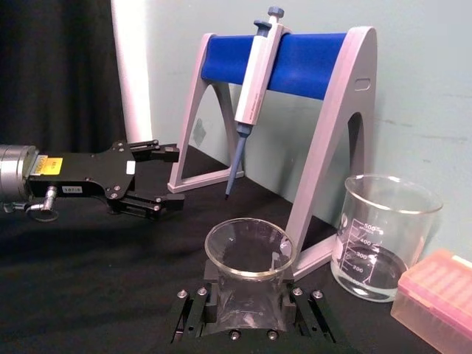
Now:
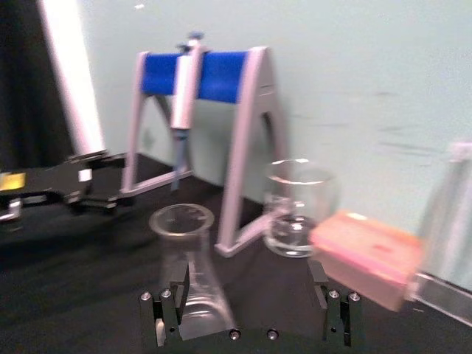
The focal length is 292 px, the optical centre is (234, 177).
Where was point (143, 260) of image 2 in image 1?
[183, 273]
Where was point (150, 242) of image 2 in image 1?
[193, 251]
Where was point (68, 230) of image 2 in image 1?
[106, 223]
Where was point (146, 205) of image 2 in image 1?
[191, 205]
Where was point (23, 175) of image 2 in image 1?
[60, 159]
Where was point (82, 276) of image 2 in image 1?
[114, 283]
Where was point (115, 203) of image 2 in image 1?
[162, 205]
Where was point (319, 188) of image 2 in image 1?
[419, 220]
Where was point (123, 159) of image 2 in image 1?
[177, 153]
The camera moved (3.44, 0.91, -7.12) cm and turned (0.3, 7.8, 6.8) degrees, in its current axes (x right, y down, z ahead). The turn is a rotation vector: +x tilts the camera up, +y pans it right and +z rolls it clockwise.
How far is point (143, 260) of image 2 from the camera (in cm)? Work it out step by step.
Match in image 1: (183, 273)
Lens distortion: small
With the camera's turn undone = (183, 273) rotated by (-0.3, -7.8, -6.8) degrees = (153, 286)
Parallax in y = 286 - 260 = 26 px
Pixels from centre = 286 - 177 = 109 px
Depth = (focal length · move down - pixels from centre · move ahead) / parallax = (292 · 0.91 - 109 · (-7.12)) / 26 = (265.72 - (-776.08)) / 26 = 1041.8 / 26 = 40.1 cm
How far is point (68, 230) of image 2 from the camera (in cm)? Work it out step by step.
Match in image 1: (106, 223)
Lens distortion: small
With the camera's turn undone = (106, 223) rotated by (-0.3, -7.8, -6.8) degrees = (62, 246)
Parallax in y = 246 - 230 = 16 px
Pixels from centre = 246 - 177 = 69 px
Depth = (focal length · move down - pixels from centre · move ahead) / parallax = (292 · 0.91 - 69 · (-7.12)) / 16 = (265.72 - (-491.28)) / 16 = 757 / 16 = 47.3 cm
